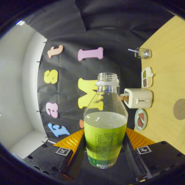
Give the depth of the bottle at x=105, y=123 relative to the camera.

about 8.9 cm

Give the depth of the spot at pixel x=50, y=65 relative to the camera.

about 85.4 cm

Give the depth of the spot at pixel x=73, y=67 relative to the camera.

about 79.5 cm

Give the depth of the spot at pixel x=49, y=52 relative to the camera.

about 83.1 cm

